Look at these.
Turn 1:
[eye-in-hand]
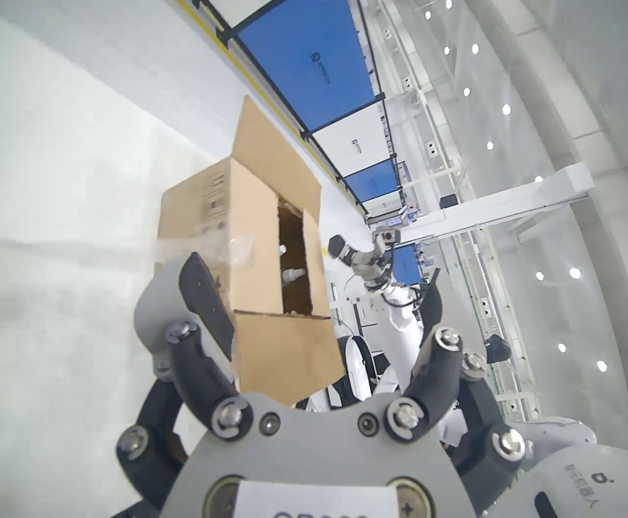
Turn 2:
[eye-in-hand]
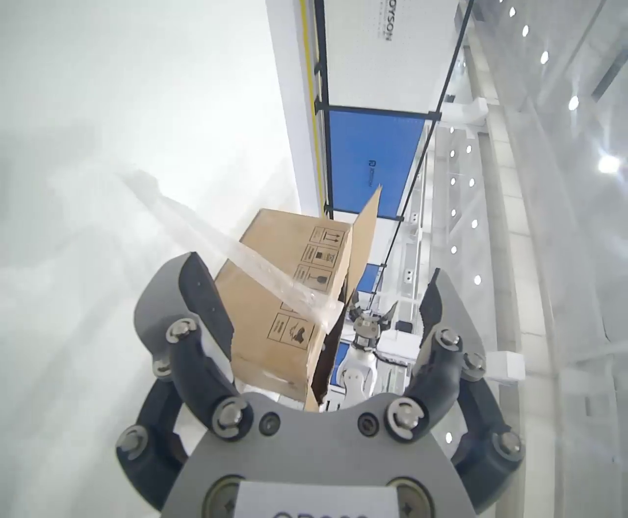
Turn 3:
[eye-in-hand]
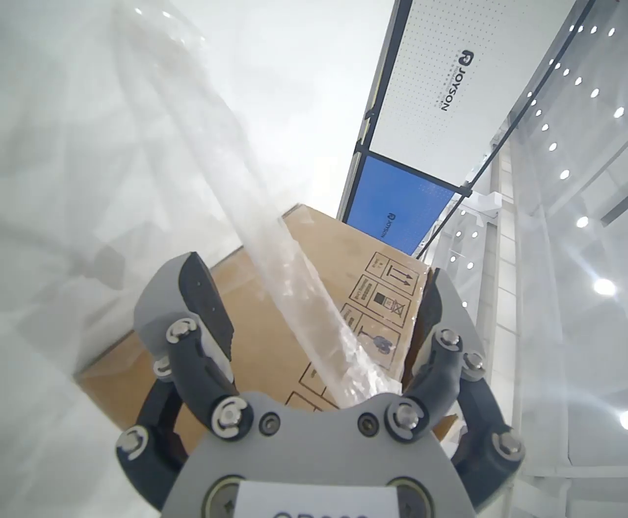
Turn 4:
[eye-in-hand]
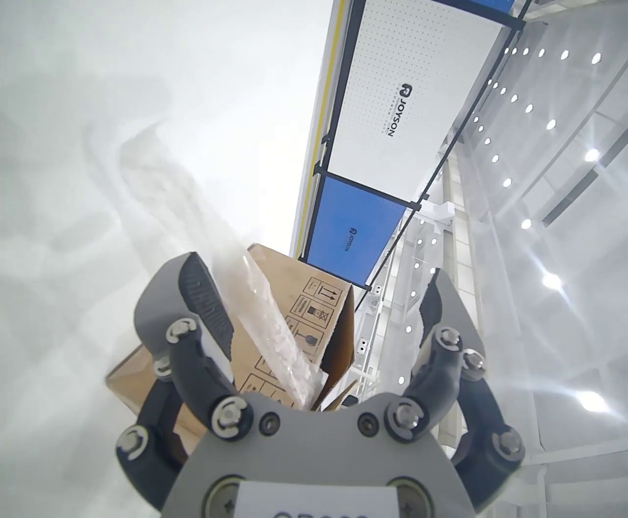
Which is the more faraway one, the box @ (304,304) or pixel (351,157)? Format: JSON {"answer": "pixel (351,157)"}
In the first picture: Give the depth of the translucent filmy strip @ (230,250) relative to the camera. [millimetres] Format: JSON {"answer_mm": 297}
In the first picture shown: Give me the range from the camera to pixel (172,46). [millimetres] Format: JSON {"answer_mm": 1320}
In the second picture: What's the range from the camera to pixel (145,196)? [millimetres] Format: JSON {"answer_mm": 199}
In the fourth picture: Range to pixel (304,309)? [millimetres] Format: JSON {"answer_mm": 291}
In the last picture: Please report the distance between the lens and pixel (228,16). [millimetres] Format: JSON {"answer_mm": 157}
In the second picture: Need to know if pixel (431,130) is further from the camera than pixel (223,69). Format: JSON {"answer": true}
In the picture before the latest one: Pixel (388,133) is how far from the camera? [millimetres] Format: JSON {"answer_mm": 2100}
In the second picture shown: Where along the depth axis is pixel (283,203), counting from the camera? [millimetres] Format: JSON {"answer_mm": 500}
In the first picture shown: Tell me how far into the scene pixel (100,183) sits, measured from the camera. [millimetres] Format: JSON {"answer_mm": 317}
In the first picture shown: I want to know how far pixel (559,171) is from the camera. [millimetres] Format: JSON {"answer_mm": 5599}
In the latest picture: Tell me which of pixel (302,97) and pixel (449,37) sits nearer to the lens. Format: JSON {"answer": "pixel (302,97)"}
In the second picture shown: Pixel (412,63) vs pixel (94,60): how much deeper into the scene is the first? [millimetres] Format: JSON {"answer_mm": 1639}
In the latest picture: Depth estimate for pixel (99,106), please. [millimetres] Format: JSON {"answer_mm": 112}
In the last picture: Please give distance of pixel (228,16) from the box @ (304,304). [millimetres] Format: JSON {"answer_mm": 276}
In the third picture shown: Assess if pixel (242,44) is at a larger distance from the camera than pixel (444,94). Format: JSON {"answer": false}
